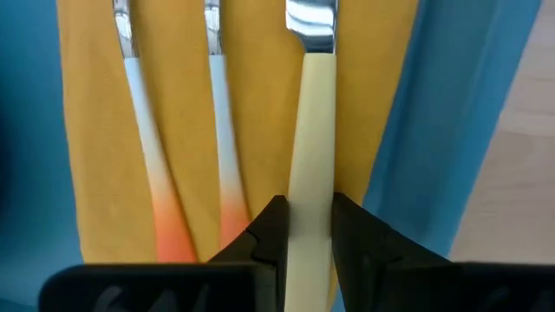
<question>When you look at this picture and think about how far things are from the camera, which would you say is nearer, the cream handle near (310, 187) or pixel (23, 290)?</question>
<answer>cream handle near (310, 187)</answer>
<question>When you look at this picture and think about how far things are from the camera, which would you say is nearer, pixel (123, 209) or the napkin near (251, 103)?</question>
<answer>napkin near (251, 103)</answer>
<question>When you look at this picture and think about how far things are from the camera, which would you say is nearer, pixel (208, 57) or pixel (90, 206)?</question>
<answer>pixel (208, 57)</answer>
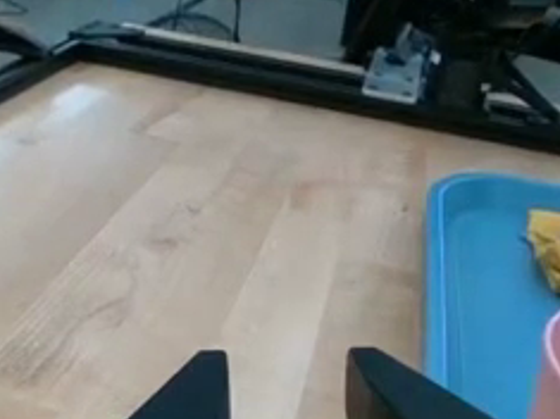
<question>When you look at this picture and think about how far things are from the camera, which would you say is nearer, pixel (268, 408) or pixel (158, 8)?</question>
<answer>pixel (268, 408)</answer>
<question>When you look at this picture and think about how far things are from the camera, which would you say is nearer, pixel (27, 210) or pixel (289, 122)?</question>
<answer>pixel (27, 210)</answer>
<question>When you look at this picture and think about how far things are from the camera, which would you say is nearer, pixel (413, 239) or pixel (163, 363)?</question>
<answer>pixel (163, 363)</answer>
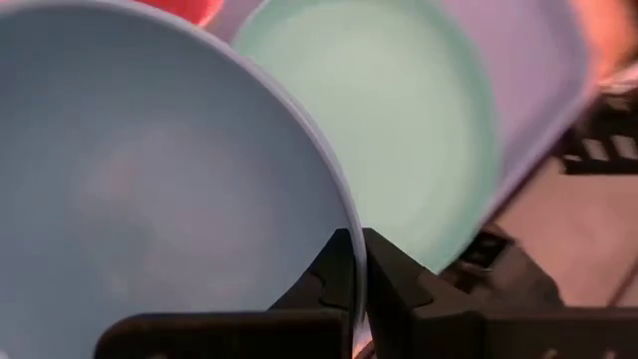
<question>When you look at this picture and think about how far things are from the camera, which would you say is nearer, pixel (222, 88) or pixel (563, 98)?</question>
<answer>pixel (222, 88)</answer>
<question>When you look at this picture and think about how far things are from the camera, which would you say is nearer, pixel (448, 296) or the small blue bowl near (151, 179)?</question>
<answer>pixel (448, 296)</answer>
<question>When you look at this picture and think about how far things are from the camera, which would you say is nearer, pixel (108, 272) or pixel (538, 40)?</question>
<answer>pixel (108, 272)</answer>
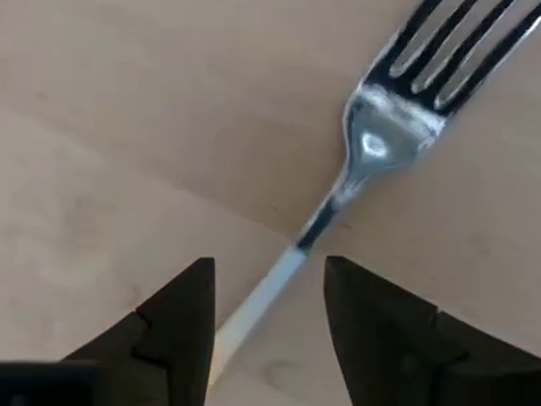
<question>When you look at this picture and think about how far things are from the camera, which would you say is nearer, pixel (176, 332) or pixel (164, 260)?</question>
<answer>pixel (176, 332)</answer>
<question>When you look at this picture and think about how far things are from the camera, which would you say is nearer, pixel (389, 373) or the orange-handled fork near (384, 124)?</question>
<answer>pixel (389, 373)</answer>
